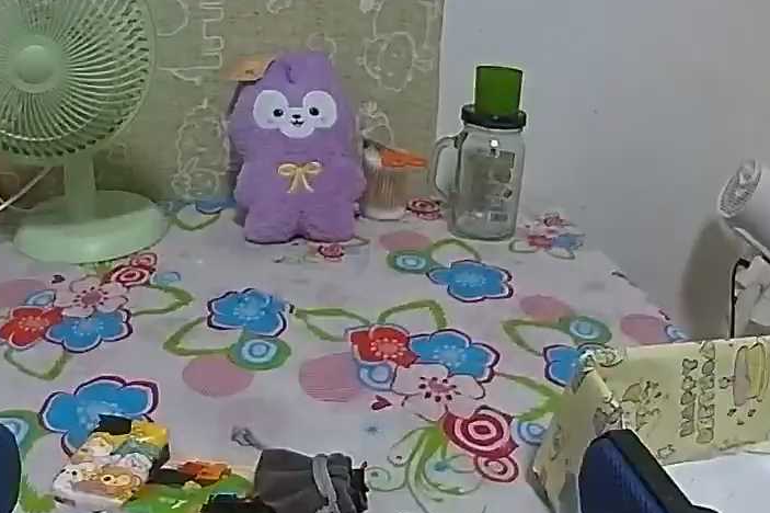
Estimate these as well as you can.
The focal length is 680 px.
Suppose two grippers wait at opposite side edges of the image. Which one, right or left, has the longer reach to the green fan @ x=43, y=36? Right
Turn the picture a full 360 degrees. Is the purple plush toy @ x=291, y=125 now to the left or right of the green fan @ x=43, y=36? Right
